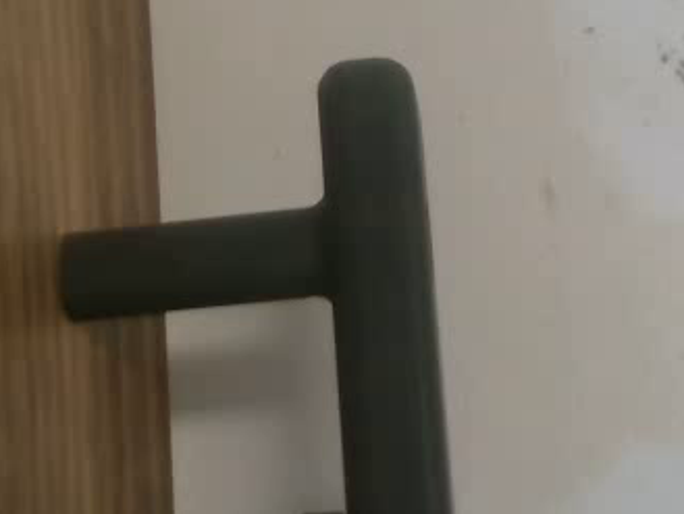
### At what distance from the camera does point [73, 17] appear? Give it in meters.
0.213

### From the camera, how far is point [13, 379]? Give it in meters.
0.169

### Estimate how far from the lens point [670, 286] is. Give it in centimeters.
24.0

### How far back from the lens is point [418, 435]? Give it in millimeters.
170

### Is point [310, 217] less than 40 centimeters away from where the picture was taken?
Yes

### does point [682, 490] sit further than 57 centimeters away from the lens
No

